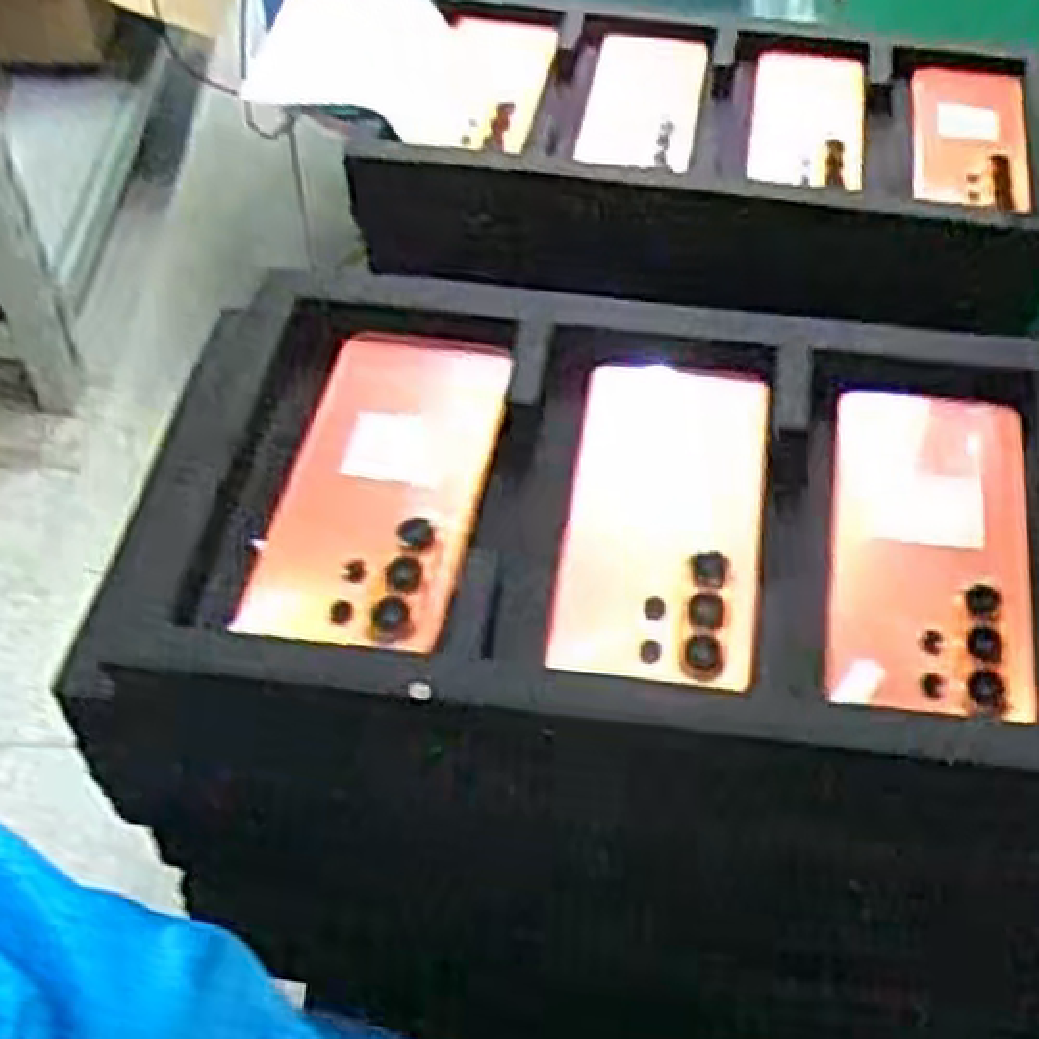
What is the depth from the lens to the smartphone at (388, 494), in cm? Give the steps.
Edge pixels: (428, 338), (331, 645)
Actual size parallel to the image plane ≈ 13.4 cm
Size in the image = √((428 - 331)² + (645 - 338)²) = 322 px
Focal length ≈ 1420 px
Depth = focal length × actual size / size in the image = 1420 × 13.4 / 322 = 59.1 cm
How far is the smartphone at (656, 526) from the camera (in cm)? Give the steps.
Edge pixels: (685, 369), (645, 681)
Actual size parallel to the image plane ≈ 13.1 cm
Size in the image = √((685 - 645)² + (681 - 369)²) = 315 px
Depth = focal length × actual size / size in the image = 1420 × 13.1 / 315 = 59.1 cm
